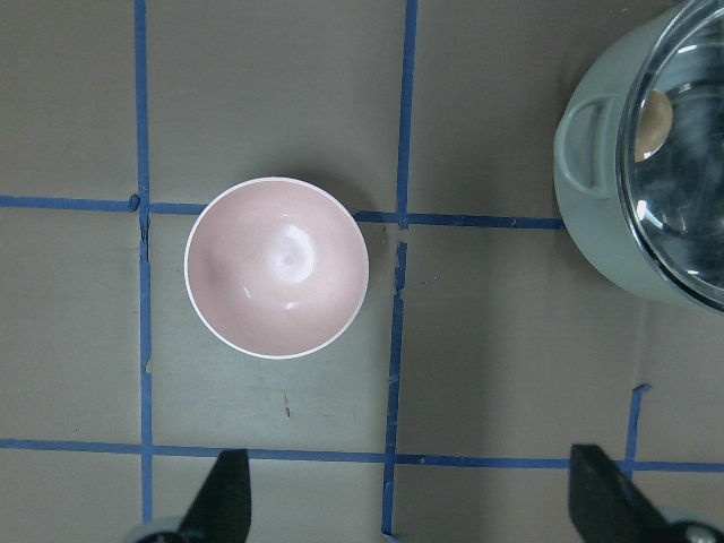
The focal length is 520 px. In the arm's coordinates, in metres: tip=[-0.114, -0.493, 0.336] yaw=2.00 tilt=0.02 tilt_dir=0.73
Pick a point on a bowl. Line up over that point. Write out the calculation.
Bowl: pixel (277, 263)
Going straight down, the gripper lands at: (375, 288)
Gap right in the image ≈ -0.091 m
Gap up in the image ≈ 0.026 m
Image right, in the arm's axes = (cos(yaw), sin(yaw)) = (cos(2.00), sin(2.00)) = (-0.416, 0.909)
Image up, in the arm's axes = (-sin(yaw), cos(yaw)) = (-0.909, -0.416)
Move = gap right × image right + gap up × image up = -0.091 × (-0.416, 0.909) + 0.026 × (-0.909, -0.416) = (0.014, -0.094) m
Goal = tip + move = (-0.114, -0.493) + (0.014, -0.094) = (-0.100, -0.587) m
Length of the move = √(0.014² + (-0.094)²) = 0.095 m
Lined up before the move (within 0.02 m)? 0.095 ≥ 0.02, so no
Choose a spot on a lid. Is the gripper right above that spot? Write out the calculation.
Lid: pixel (672, 155)
Going straight down, the gripper lands at: (375, 288)
Gap right in the image ≈ 0.255 m
Gap up in the image ≈ 0.118 m
Image right, in the arm's axes = (cos(yaw), sin(yaw)) = (cos(2.00), sin(2.00)) = (-0.416, 0.909)
Image up, in the arm's axes = (-sin(yaw), cos(yaw)) = (-0.909, -0.416)
Move = gap right × image right + gap up × image up = 0.255 × (-0.416, 0.909) + 0.118 × (-0.909, -0.416) = (-0.213, 0.183) m
Goal = tip + move = (-0.114, -0.493) + (-0.213, 0.183) = (-0.327, -0.310) m
Length of the move = √((-0.213)² + 0.183²) = 0.281 m
Lined up (within 0.02 m)? 0.281 ≥ 0.02, so no
